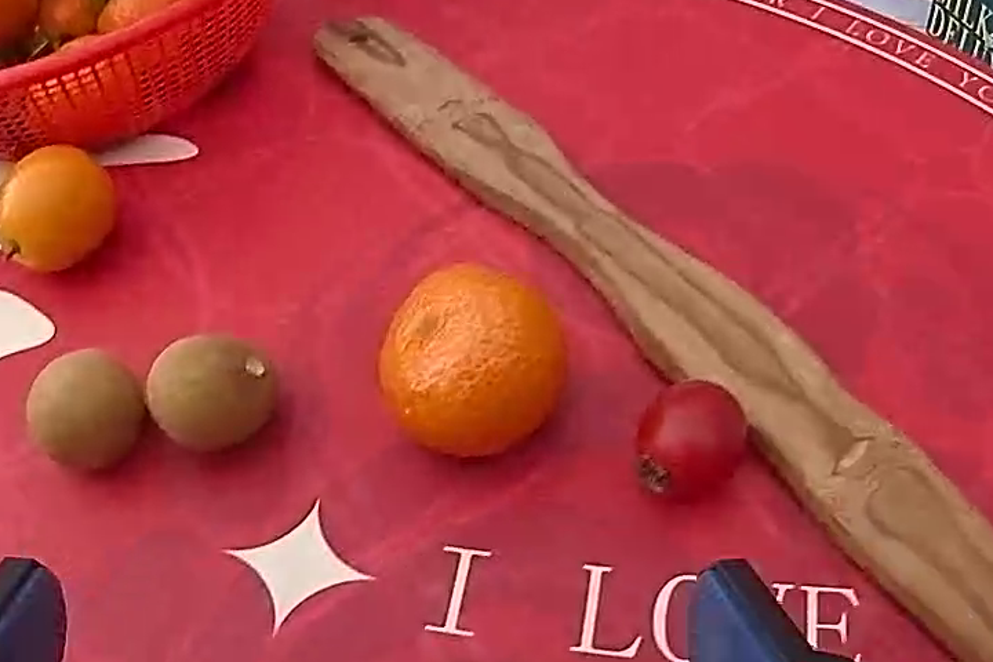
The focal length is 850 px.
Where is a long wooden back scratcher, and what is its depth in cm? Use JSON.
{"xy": [713, 326], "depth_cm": 17.4}
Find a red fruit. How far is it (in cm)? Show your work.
Position in the image: (691, 437)
Edge pixels: (665, 497), (715, 383)
Size in pixels = sqrt((715 - 665)**2 + (497 - 383)**2) = 124 px
True size ~ 2.3 cm
Distance from the camera = focal length * true size / size in pixels = 850 * 2.3 / 124 = 15.8 cm
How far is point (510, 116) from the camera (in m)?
0.234
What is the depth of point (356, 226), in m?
0.223
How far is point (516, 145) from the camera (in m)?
0.225
